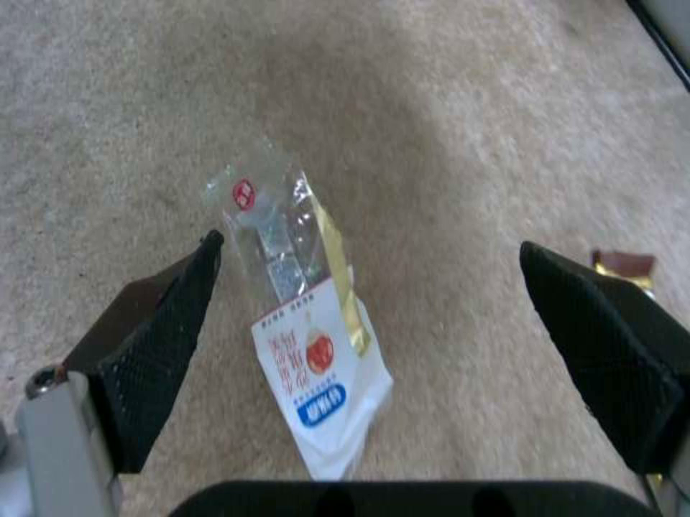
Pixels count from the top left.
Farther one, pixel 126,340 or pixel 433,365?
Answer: The farther one is pixel 433,365.
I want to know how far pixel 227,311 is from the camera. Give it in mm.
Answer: The depth is 190 mm.
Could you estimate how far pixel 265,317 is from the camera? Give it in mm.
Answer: About 180 mm from the camera.
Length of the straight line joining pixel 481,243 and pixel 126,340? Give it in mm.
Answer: Best guess: 240 mm.
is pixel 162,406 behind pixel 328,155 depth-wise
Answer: No
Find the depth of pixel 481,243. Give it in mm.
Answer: Depth: 263 mm.
